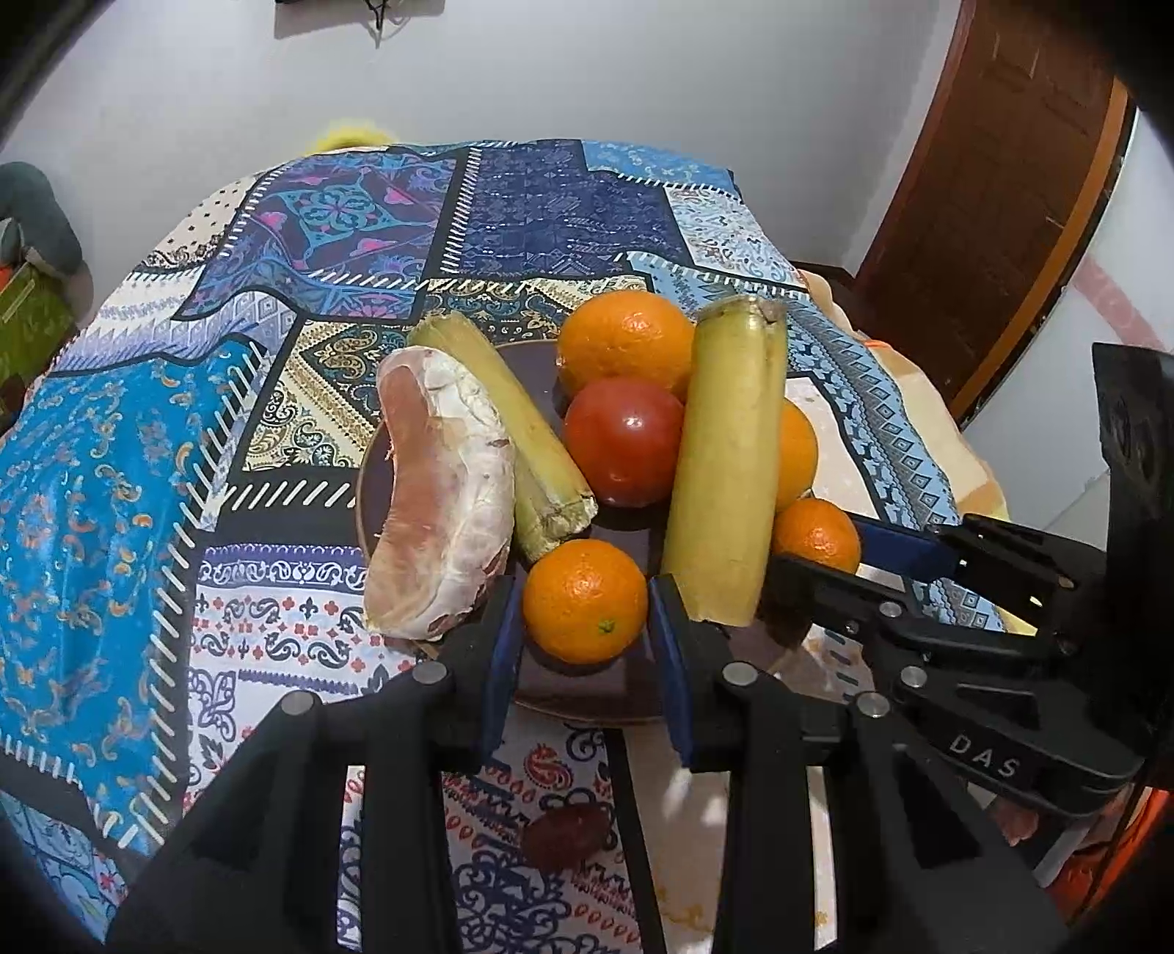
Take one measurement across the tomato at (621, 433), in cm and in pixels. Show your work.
True size: about 4.5 cm
Endpoints: (611, 504), (630, 377)
Size in pixels = sqrt((630 - 611)^2 + (504 - 377)^2) = 128 px
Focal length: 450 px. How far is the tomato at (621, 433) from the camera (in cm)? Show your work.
Depth = focal length * true size / size in pixels = 450 * 4.5 / 128 = 15.8 cm
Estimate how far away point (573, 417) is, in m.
0.160
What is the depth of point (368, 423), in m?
0.194
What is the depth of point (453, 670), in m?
0.078
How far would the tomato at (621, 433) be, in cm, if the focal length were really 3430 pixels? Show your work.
Depth = focal length * true size / size in pixels = 3430 * 4.5 / 128 = 120.6 cm
